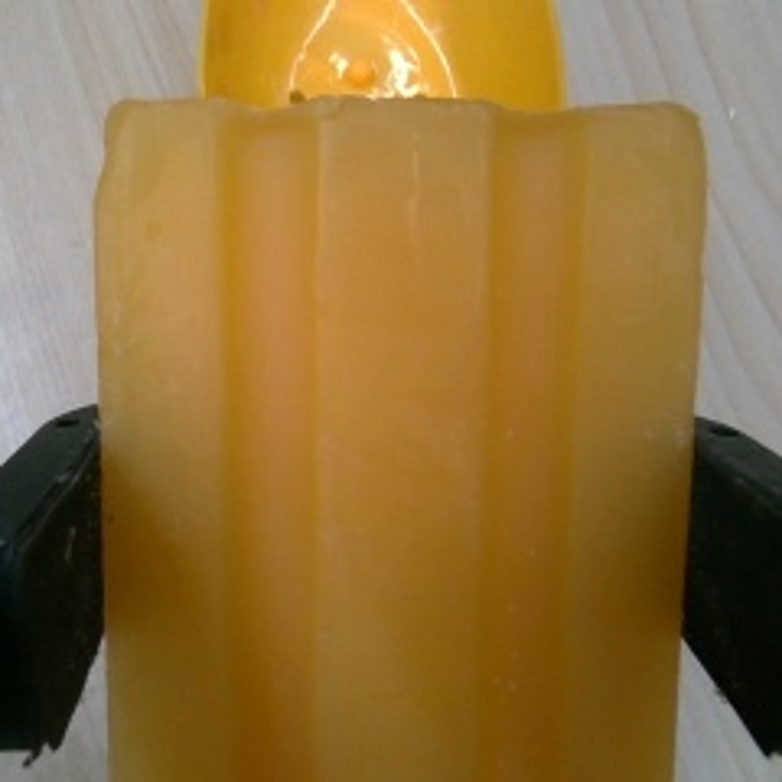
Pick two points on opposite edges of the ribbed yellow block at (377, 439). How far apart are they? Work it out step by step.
Actual size ≈ 6.6 cm
Edge pixels: (102, 439), (689, 439)
Size in pixels = 689 − 102 = 587 px
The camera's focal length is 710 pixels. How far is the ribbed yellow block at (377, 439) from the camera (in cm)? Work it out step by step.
Distance = focal length × actual size ÷ size in pixels = 710 × 6.6 ÷ 587 = 8.0 cm
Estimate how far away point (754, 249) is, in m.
0.206
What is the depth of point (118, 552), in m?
0.081
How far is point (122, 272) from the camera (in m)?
0.078
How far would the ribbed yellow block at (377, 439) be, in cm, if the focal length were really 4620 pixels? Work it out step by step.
Distance = focal length × actual size ÷ size in pixels = 4620 × 6.6 ÷ 587 = 51.9 cm
